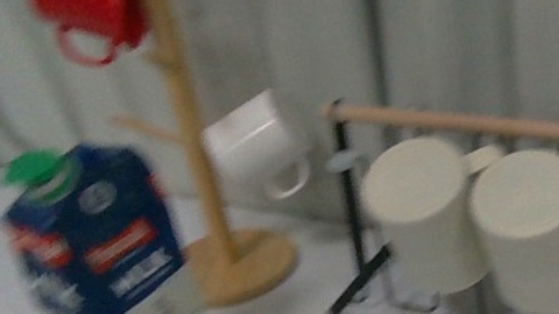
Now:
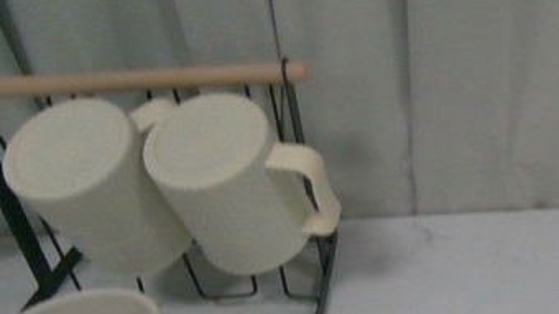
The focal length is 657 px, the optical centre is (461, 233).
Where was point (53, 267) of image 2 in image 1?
[369, 258]
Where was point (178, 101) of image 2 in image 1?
[506, 150]
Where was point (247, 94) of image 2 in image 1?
out of view
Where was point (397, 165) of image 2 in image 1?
out of view
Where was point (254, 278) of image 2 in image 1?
out of view
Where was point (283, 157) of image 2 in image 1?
out of view
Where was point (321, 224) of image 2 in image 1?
out of view
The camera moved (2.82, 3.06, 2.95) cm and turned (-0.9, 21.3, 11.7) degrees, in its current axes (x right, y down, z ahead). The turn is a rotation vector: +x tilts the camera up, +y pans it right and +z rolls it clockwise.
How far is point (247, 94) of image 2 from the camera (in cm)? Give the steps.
Match in image 1: out of view, so can't triangulate
Depth ≈ 44.6 cm
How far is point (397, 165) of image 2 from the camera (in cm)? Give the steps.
Match in image 1: out of view, so can't triangulate
Depth ≈ 57.0 cm
